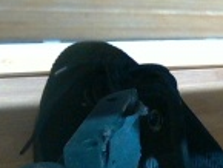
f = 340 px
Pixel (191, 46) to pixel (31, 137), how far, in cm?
20.8 centimeters
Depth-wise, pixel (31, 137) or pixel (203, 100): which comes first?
pixel (31, 137)
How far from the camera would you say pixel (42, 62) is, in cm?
33.0 centimeters
